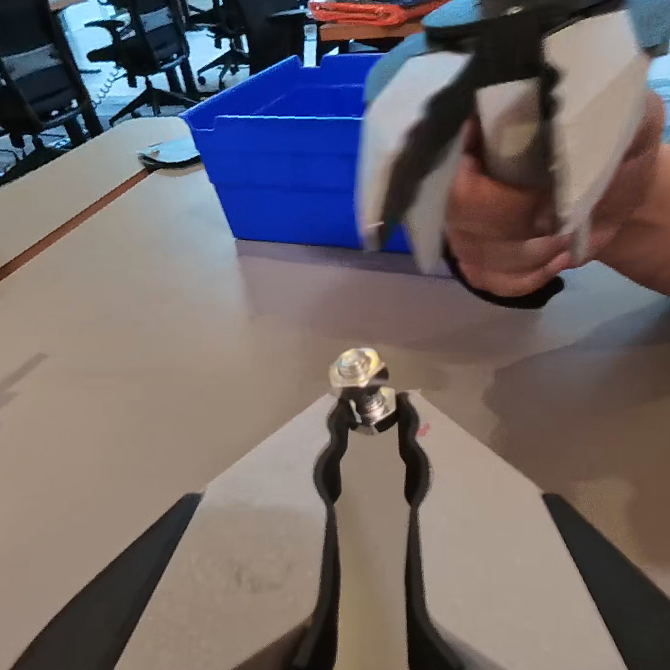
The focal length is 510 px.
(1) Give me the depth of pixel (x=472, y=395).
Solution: 11.6 in
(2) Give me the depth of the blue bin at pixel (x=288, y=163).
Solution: 17.2 in
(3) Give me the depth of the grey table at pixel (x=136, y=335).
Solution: 15.6 in
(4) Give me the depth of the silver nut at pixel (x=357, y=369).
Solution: 4.9 in
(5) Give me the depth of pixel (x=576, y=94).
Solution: 5.6 in
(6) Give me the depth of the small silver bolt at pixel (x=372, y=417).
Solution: 5.1 in
